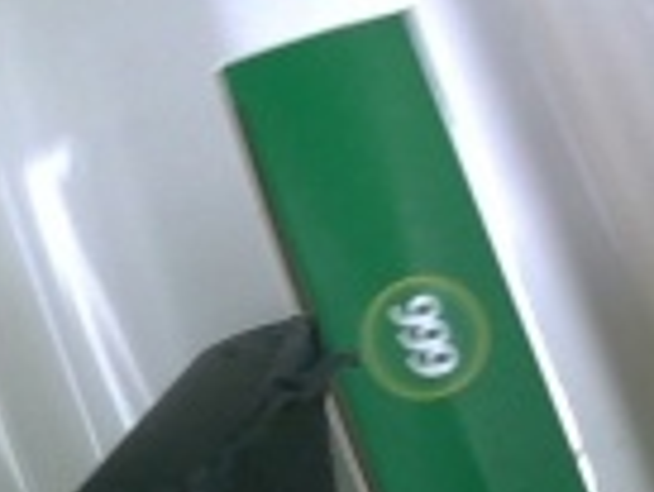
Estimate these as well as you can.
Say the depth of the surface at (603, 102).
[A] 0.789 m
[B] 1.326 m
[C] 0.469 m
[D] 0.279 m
D
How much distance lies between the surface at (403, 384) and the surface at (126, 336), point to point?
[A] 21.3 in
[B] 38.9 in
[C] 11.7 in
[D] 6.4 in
D
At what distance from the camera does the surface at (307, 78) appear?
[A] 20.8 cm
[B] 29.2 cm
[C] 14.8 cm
C
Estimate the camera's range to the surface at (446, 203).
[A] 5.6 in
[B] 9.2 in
A
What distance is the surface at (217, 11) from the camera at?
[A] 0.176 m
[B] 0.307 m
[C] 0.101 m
B
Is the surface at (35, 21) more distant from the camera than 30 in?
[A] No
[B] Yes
A
